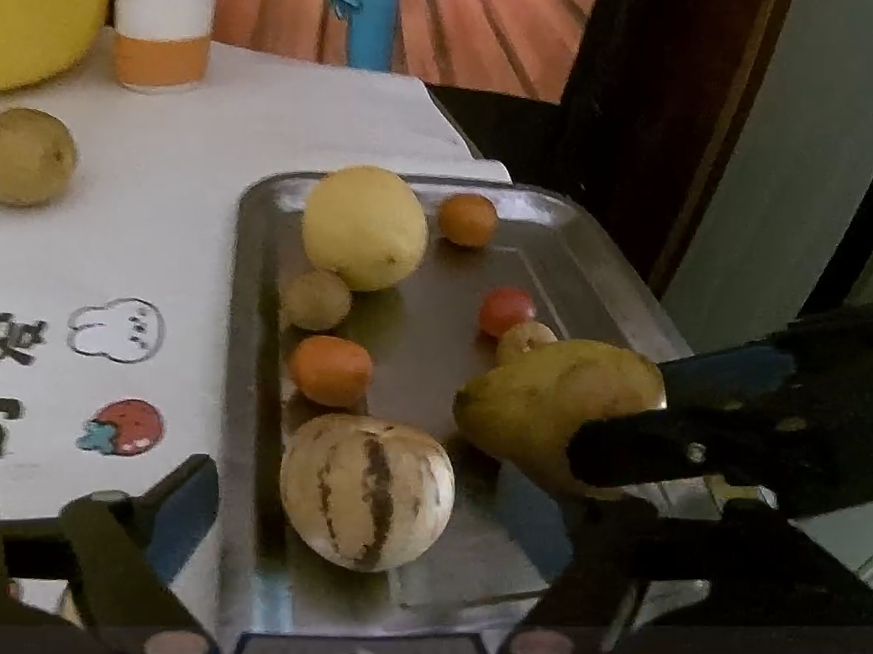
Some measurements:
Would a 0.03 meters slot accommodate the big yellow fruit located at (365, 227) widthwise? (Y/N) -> N
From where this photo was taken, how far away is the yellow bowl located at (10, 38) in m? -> I'd estimate 0.357 meters.
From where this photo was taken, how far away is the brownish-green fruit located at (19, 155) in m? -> Roughly 0.270 meters from the viewpoint.
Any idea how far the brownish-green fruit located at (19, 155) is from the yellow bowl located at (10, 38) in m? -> roughly 0.164 meters
